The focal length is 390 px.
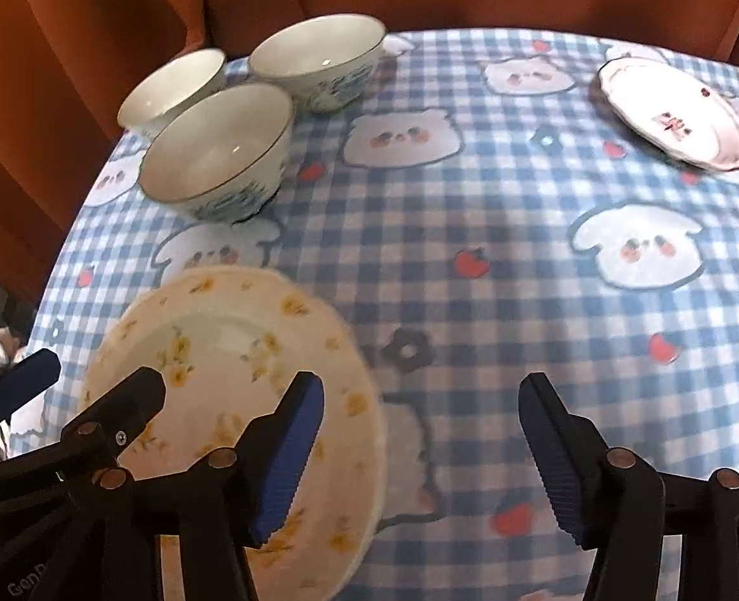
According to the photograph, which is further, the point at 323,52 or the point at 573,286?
the point at 323,52

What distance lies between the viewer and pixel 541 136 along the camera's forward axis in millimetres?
290

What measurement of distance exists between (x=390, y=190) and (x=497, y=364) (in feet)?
0.49

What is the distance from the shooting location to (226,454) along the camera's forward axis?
8.0cm

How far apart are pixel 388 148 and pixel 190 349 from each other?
218 mm

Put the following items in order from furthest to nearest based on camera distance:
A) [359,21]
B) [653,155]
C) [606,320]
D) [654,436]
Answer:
1. [359,21]
2. [653,155]
3. [606,320]
4. [654,436]

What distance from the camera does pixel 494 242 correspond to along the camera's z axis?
10.02 inches

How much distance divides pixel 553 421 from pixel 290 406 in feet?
0.21

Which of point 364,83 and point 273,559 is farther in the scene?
point 364,83

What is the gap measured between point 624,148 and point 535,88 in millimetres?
110

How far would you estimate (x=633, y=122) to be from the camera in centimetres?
24.8

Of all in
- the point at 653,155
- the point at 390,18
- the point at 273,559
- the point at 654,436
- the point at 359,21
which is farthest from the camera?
the point at 390,18

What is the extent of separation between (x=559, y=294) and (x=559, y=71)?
279 mm

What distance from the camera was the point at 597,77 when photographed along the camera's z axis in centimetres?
32.5

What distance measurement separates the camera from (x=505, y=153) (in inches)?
11.36

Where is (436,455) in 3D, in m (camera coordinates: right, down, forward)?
(0.035, 0.085, 0.202)

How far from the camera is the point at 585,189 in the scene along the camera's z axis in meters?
0.26

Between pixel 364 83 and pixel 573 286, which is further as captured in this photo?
pixel 364 83

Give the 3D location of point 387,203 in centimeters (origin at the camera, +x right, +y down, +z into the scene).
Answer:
(1.2, -7.1, 28.3)

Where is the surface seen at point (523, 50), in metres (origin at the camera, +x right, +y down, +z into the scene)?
(0.169, -0.288, 0.361)

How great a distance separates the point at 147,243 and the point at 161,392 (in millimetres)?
235

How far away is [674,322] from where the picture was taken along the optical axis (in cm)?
20.4

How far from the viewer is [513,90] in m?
0.33
